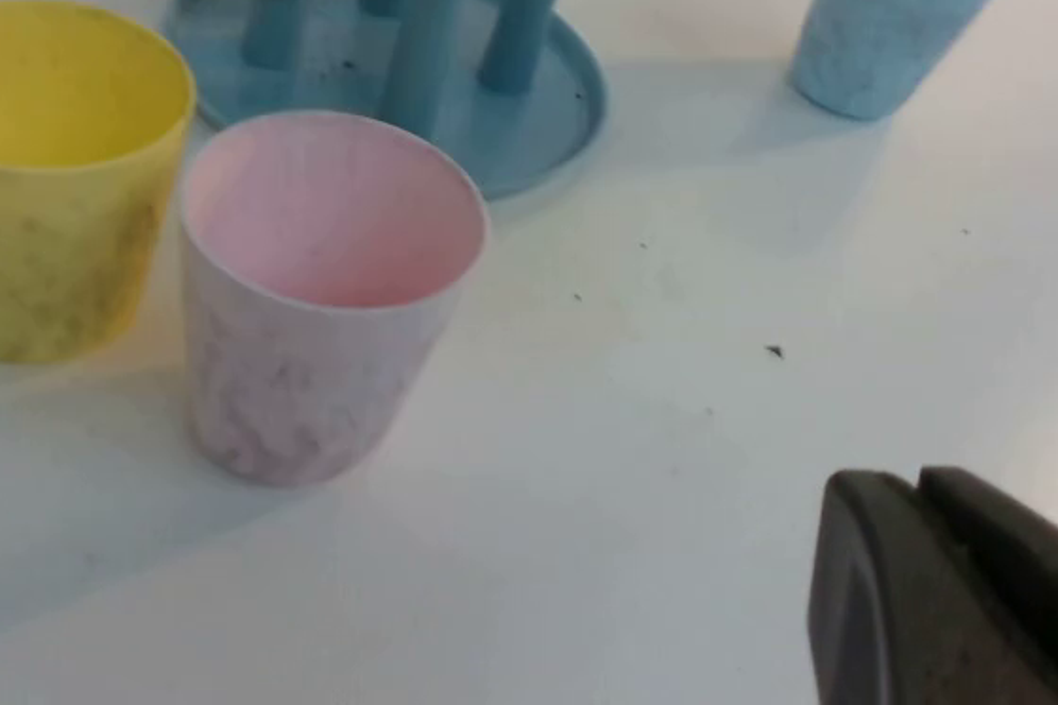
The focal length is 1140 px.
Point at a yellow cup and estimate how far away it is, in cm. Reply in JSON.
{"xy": [29, 174], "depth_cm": 27.8}
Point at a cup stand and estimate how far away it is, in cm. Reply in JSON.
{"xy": [516, 110], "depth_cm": 49.3}
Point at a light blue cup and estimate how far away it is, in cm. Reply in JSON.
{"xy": [896, 2], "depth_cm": 51.5}
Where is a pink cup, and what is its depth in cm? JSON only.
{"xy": [327, 290], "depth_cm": 34.3}
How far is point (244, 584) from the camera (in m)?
0.302
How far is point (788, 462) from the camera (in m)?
0.380
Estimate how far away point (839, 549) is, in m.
0.106
